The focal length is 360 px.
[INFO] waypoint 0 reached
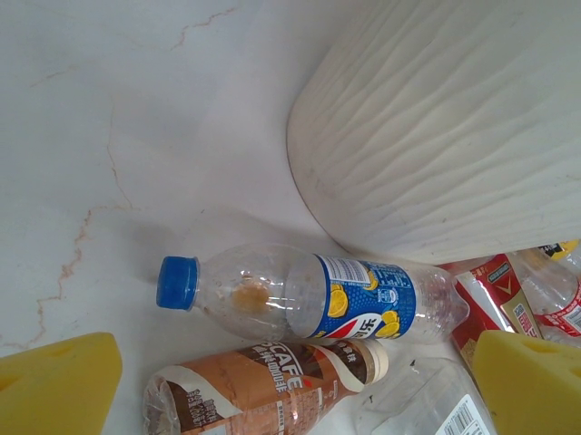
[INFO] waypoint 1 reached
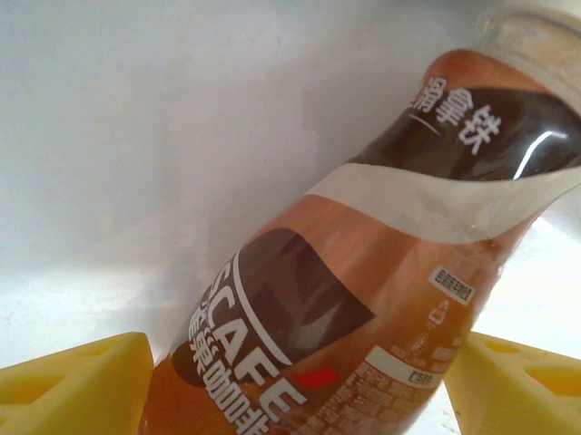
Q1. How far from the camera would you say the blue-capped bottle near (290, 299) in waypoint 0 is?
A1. I'd say 0.216 metres.

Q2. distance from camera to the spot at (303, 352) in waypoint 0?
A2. 0.218 metres.

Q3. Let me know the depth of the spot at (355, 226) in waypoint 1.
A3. 0.069 metres from the camera.

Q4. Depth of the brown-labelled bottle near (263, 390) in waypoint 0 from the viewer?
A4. The depth is 0.185 metres.

